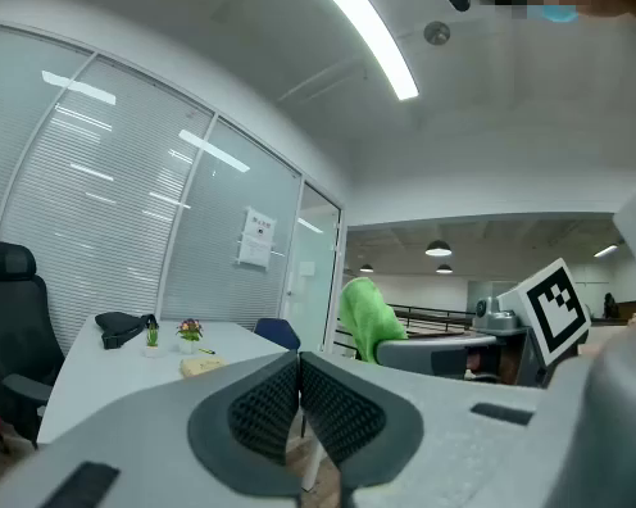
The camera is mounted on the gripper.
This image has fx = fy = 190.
Prompt: Check if the spot at (x=250, y=259) is closer to camera than the spot at (x=304, y=250). Write 1 for yes and 0 for no.
Response: 1

Prompt: Depth to the spot at (x=281, y=221), please.
Response: 185 cm.

Prompt: Please give distance of the spot at (x=458, y=221) from the spot at (x=330, y=196).
Response: 165 cm.

Prompt: Compared with the spot at (x=419, y=148), is the spot at (x=458, y=221) farther from the camera? Write 1 for yes and 0 for no.
Response: 0

Prompt: Does the spot at (x=282, y=143) appear closer to the camera than the spot at (x=330, y=196) in this picture? Write 1 for yes and 0 for no.
Response: 1

